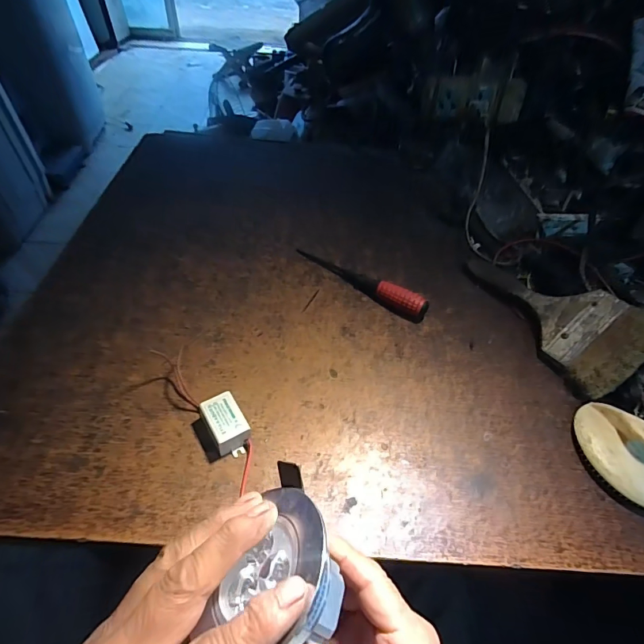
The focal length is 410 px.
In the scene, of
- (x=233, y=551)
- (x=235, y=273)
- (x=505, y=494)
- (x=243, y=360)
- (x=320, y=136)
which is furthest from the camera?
(x=320, y=136)

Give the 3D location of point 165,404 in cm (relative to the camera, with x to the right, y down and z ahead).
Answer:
(-13.4, 7.1, 34.8)

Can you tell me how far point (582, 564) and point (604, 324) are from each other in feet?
0.739

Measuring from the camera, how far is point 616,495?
332 mm

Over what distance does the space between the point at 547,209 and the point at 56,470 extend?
638 mm

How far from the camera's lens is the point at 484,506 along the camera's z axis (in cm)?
31.8

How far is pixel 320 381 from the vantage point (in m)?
0.379

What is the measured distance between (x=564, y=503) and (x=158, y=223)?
508 millimetres

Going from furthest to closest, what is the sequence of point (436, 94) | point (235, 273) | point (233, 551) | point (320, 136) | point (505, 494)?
point (320, 136), point (436, 94), point (235, 273), point (505, 494), point (233, 551)

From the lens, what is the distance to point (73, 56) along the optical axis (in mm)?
2132

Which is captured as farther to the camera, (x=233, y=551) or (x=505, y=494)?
(x=505, y=494)

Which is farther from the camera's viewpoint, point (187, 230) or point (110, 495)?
point (187, 230)

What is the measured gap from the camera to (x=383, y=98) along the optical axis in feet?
3.658

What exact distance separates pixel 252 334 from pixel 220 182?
11.24 inches

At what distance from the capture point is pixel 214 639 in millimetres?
163

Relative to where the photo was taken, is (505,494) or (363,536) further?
(505,494)

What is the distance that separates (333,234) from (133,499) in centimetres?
36.7

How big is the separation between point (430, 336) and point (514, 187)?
1.015ft

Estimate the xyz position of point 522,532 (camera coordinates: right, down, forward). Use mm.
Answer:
(153, 160, 310)

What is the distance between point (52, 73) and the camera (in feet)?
6.449

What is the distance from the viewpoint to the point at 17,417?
0.328 meters

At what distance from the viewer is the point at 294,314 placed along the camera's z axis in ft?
1.413

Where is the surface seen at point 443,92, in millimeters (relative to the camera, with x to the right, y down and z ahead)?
(167, -318, 561)
